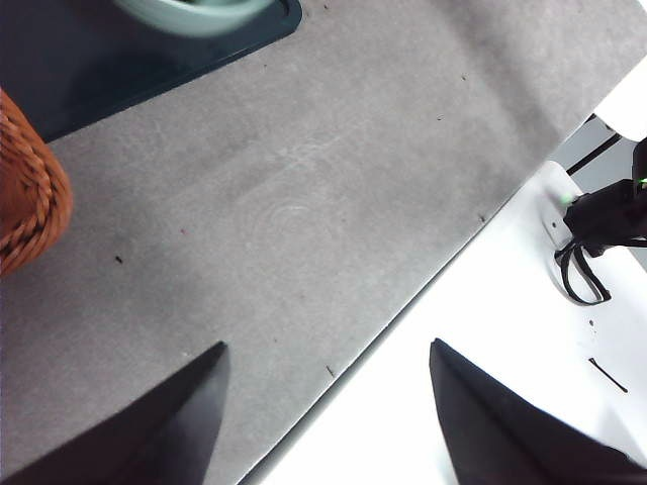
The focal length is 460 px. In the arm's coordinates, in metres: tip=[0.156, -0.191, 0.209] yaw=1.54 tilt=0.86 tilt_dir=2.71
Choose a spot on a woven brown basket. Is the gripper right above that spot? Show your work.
Woven brown basket: pixel (34, 184)
Spot straight below the gripper: (206, 405)
Gap right in the picture: about -0.103 m
Gap up in the picture: about 0.094 m
Picture right, in the arm's axes = (cos(yaw), sin(yaw)) = (cos(1.54), sin(1.54)) = (0.031, 1.000)
Picture up, in the arm's axes = (-sin(yaw), cos(yaw)) = (-1.000, 0.031)
Move = gap right * picture right + gap up * picture up = -0.103 * (0.031, 1.000) + 0.094 * (-1.000, 0.031) = (-0.097, -0.100) m
Goal = tip + move = (0.156, -0.191) + (-0.097, -0.100) = (0.059, -0.291) m
Length of the move = sqrt((-0.097)^2 + (-0.100)^2) = 0.139 m
Lined up (within 0.02 m)? 0.139 >= 0.02, so no
